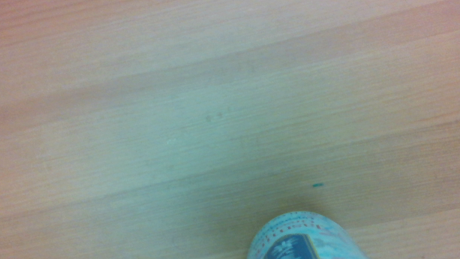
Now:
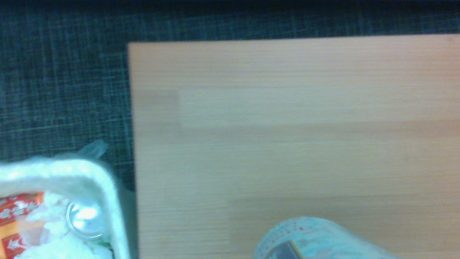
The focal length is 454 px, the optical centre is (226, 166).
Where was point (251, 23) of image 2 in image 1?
out of view
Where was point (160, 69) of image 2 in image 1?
out of view
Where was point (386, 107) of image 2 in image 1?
[161, 39]
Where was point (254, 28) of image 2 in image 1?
out of view
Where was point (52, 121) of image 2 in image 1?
out of view
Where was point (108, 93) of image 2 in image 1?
out of view
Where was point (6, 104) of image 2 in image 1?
out of view
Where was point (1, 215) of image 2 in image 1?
out of view
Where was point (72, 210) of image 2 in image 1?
out of view
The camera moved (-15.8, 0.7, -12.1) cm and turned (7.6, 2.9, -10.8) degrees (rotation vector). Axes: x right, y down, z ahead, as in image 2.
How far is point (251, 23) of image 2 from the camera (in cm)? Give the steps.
Same point in image 1: out of view, so can't triangulate
Estimated depth ≈ 73.0 cm
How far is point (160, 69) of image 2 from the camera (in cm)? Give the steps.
Same point in image 1: out of view, so can't triangulate
Estimated depth ≈ 35.7 cm
